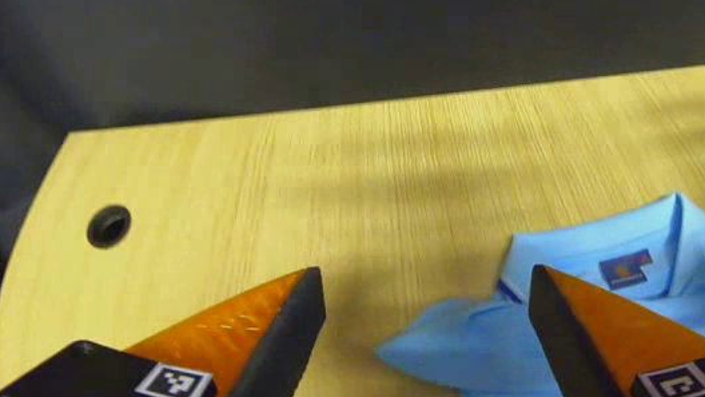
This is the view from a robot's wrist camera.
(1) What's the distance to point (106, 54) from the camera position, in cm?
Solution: 36.9 cm
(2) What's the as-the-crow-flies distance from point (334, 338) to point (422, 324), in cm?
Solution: 6.5 cm
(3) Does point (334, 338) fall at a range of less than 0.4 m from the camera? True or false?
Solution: true
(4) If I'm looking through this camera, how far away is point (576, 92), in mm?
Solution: 383 mm
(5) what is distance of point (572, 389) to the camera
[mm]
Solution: 92 mm
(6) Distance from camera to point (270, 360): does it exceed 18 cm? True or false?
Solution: false
